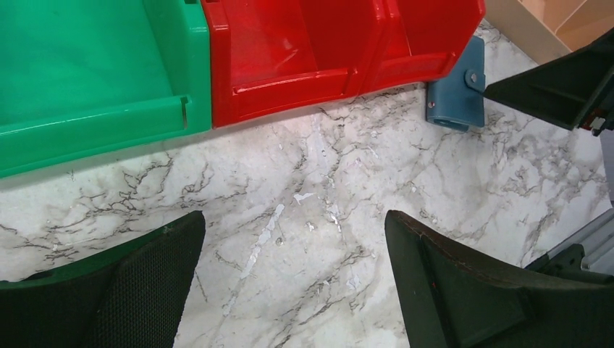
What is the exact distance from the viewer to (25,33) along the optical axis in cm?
17.6

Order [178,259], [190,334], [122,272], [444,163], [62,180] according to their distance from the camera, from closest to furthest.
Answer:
[122,272]
[178,259]
[62,180]
[190,334]
[444,163]

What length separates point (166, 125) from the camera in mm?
178

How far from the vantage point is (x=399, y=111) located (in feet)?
1.04

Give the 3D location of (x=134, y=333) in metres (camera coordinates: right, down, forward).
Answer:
(-0.050, 0.044, 0.088)

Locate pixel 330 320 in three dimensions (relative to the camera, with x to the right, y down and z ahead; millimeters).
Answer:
(18, 122, 268)

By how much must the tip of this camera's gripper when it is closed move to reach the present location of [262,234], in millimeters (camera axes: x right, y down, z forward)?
(-29, 25, 92)

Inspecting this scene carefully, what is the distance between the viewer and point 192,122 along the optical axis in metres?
0.18

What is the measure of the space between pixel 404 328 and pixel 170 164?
0.26 metres

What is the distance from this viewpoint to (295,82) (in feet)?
0.69

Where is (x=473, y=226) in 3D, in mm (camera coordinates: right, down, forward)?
(194, 57, 370)

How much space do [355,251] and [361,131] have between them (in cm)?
11.0

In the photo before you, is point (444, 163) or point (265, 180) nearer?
point (265, 180)

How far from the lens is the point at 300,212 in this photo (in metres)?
0.26

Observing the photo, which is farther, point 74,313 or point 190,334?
point 190,334

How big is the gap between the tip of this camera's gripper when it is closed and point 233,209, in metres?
0.10

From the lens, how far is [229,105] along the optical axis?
0.19m

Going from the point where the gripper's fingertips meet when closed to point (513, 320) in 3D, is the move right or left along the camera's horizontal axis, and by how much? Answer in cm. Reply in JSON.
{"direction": "right", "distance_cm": 4.5}

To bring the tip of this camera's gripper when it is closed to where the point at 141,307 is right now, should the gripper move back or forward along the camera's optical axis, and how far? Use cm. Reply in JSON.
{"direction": "back", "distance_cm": 5.7}

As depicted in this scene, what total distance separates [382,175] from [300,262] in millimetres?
116

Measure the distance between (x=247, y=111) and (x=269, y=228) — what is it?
0.09m

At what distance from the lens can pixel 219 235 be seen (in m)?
0.23

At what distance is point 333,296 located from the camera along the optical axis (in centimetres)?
27.0

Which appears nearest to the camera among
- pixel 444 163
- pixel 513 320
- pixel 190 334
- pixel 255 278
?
pixel 513 320

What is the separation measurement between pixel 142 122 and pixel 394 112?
0.763ft

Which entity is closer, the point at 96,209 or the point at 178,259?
the point at 178,259

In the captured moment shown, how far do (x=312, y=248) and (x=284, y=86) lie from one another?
0.13 metres
